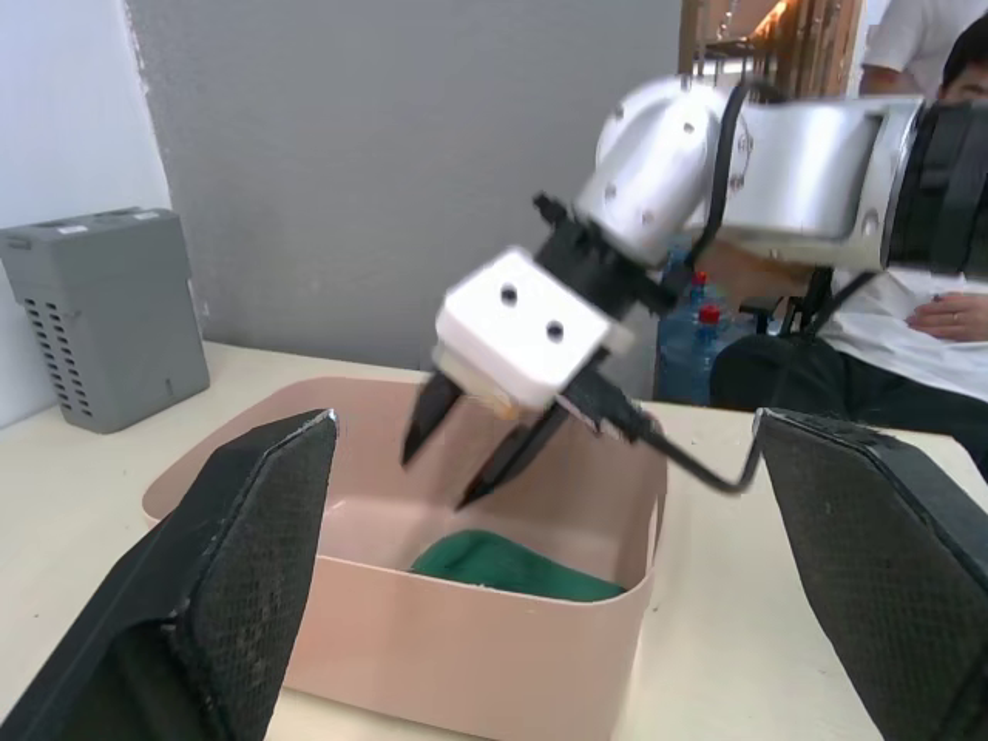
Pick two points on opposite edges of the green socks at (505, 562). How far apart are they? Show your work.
Physical size ~ 10.1 cm
Endpoints: (428, 548), (618, 583)
Size in pixels = sqrt((618 - 428)**2 + (583 - 548)**2) = 193 px
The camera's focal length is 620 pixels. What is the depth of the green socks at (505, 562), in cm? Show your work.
Distance from the camera = focal length * physical size / size in pixels = 620 * 10.1 / 193 = 32.4 cm
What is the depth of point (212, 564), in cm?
6.0
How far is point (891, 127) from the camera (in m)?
0.216
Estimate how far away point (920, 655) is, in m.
0.064
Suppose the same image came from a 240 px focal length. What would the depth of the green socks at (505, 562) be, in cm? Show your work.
Distance from the camera = focal length * physical size / size in pixels = 240 * 10.1 / 193 = 12.6 cm
